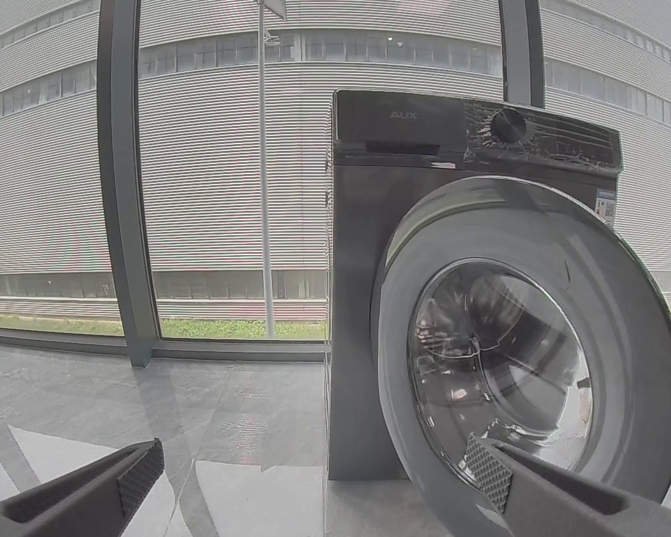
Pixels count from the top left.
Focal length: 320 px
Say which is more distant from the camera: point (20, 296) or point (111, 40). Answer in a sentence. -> Of point (20, 296) and point (111, 40), the camera is farther from point (20, 296).
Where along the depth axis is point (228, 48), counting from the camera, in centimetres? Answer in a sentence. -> As far as I can tell, point (228, 48) is 99.8 centimeters from the camera.
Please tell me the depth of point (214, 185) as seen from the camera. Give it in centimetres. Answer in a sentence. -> Along the camera's viewing axis, point (214, 185) is 112.8 centimeters out.
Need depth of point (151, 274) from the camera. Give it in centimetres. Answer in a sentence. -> The camera sees point (151, 274) at a depth of 119.6 centimeters.
